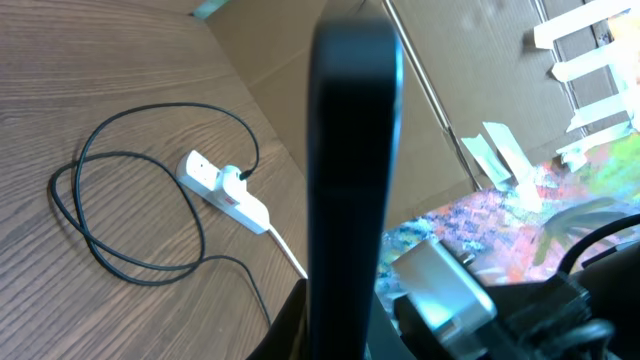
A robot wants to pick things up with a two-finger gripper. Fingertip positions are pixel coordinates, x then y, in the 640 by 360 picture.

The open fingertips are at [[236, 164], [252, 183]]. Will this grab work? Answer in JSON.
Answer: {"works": true}

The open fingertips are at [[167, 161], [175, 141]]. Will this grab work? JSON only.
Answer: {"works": false, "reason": "misses"}

